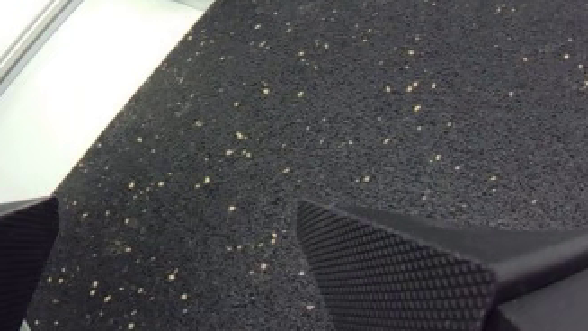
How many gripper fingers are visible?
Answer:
Two gripper fingers are visible.
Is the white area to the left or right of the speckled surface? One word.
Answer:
Left
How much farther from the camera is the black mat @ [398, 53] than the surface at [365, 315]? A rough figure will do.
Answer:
0.26 meters, approximately.
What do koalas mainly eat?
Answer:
Eucalyptus leaves
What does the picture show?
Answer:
Two black, textured gripper fingers are seen over a dark surface with pale speckles, with a white area at the upper left.
